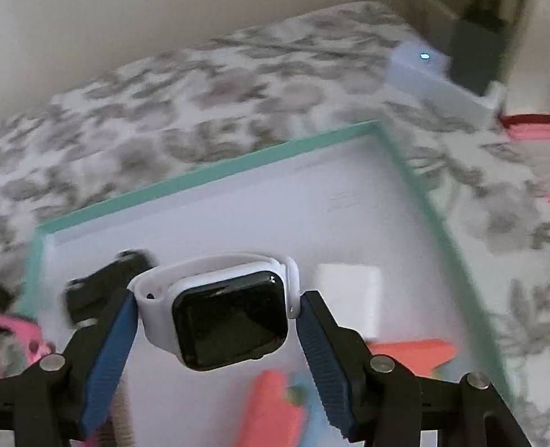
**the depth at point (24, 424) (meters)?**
The camera is 0.046 meters from point (24, 424).

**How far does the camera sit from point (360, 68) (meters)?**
The depth is 0.325 meters.

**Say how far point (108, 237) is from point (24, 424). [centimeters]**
Around 22.8 centimeters, point to point.

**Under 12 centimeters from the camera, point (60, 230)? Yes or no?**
No

